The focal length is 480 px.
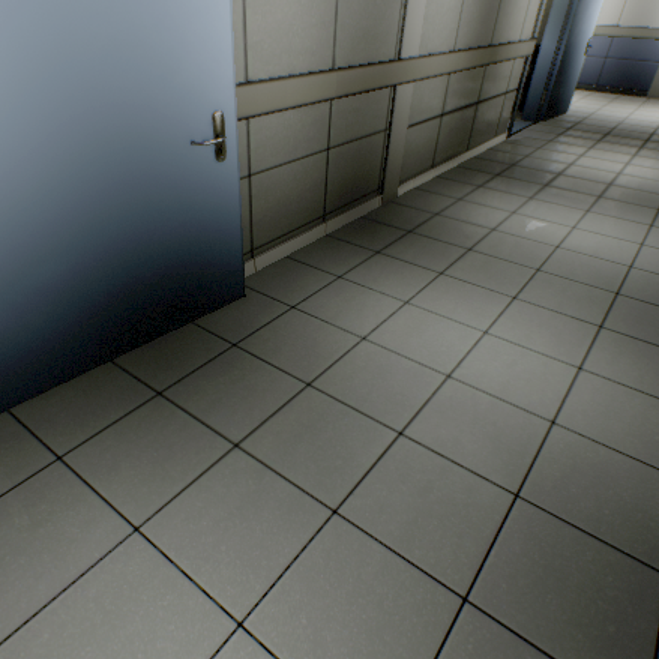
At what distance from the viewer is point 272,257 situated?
10.9 ft

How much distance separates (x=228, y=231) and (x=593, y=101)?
9.60m

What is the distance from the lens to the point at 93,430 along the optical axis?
1.99 m

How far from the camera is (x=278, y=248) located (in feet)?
11.0

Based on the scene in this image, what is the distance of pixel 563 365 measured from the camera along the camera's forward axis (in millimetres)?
2591

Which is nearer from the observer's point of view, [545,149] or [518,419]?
[518,419]

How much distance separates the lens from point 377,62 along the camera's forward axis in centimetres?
355

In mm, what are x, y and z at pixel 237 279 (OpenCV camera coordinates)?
(-545, -290, 2798)

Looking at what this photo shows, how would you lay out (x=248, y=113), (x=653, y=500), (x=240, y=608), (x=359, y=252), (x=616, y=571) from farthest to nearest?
(x=359, y=252), (x=248, y=113), (x=653, y=500), (x=616, y=571), (x=240, y=608)

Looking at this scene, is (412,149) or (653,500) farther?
(412,149)

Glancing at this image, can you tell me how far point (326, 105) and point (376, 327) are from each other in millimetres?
1584

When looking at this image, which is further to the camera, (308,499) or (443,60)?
(443,60)

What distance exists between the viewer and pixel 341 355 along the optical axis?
2.54 meters

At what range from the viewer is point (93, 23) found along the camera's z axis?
5.54 ft

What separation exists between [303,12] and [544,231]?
2517 millimetres

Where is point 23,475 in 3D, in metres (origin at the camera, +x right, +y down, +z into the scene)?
(-1.19, 0.57, 1.78)

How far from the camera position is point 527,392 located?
2.39m

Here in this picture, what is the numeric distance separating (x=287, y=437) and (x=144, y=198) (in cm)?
124

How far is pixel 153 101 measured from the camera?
1.98m

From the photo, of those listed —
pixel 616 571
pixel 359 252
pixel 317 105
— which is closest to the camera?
pixel 616 571

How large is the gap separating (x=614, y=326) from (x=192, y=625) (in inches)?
108

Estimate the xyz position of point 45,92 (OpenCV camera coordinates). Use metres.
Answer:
(-1.01, -0.84, 1.65)

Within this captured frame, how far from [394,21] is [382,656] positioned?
151 inches
